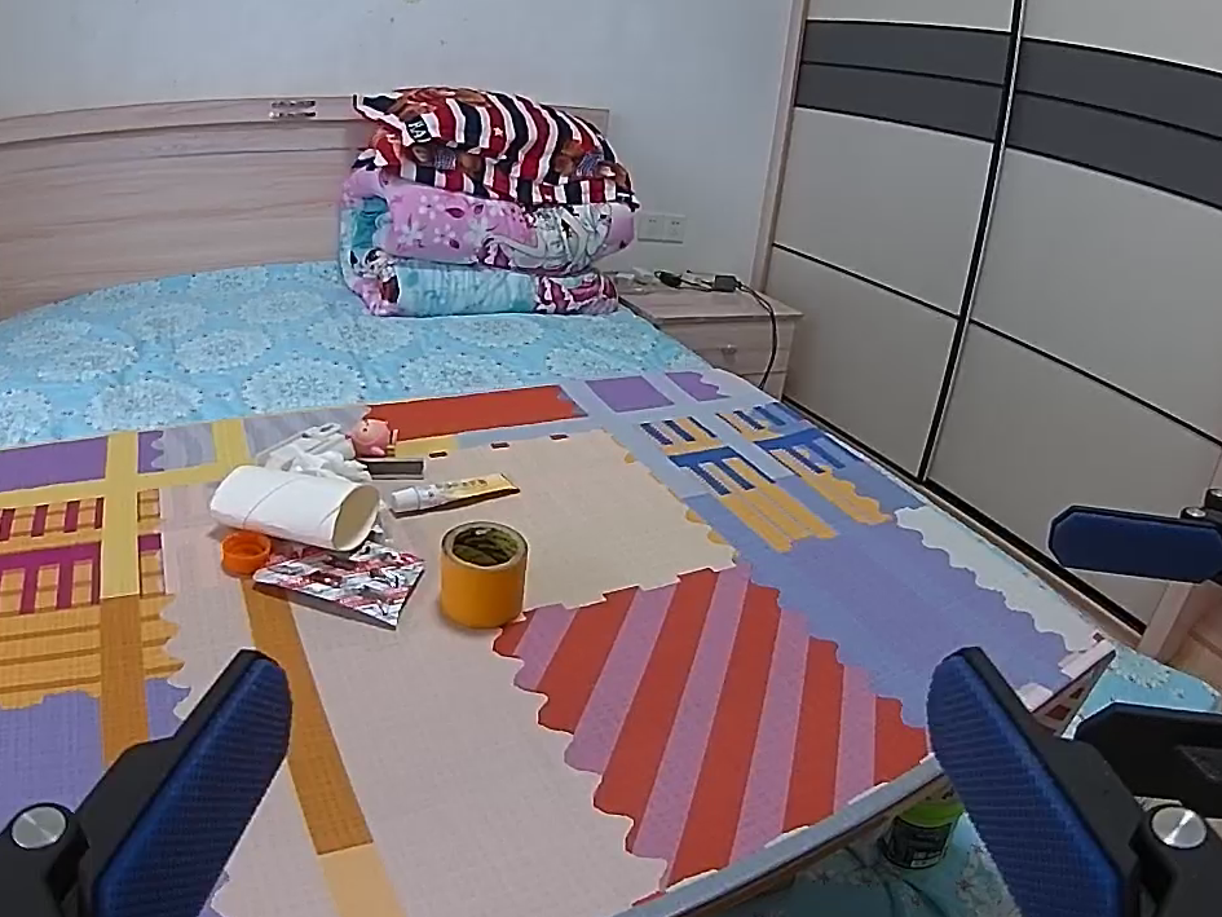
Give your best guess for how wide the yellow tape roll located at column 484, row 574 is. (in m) 0.048m wide.
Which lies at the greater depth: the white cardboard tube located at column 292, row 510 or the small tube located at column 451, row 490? My answer is the small tube.
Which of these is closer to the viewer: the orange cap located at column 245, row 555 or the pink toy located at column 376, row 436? It looks like the orange cap is nearer.
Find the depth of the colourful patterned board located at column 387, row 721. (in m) Somewhere near 0.352m.
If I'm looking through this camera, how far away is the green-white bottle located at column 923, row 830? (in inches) The green-white bottle located at column 923, row 830 sits about 22.3in away.
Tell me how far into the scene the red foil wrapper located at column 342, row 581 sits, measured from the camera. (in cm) Depth: 42.7cm.
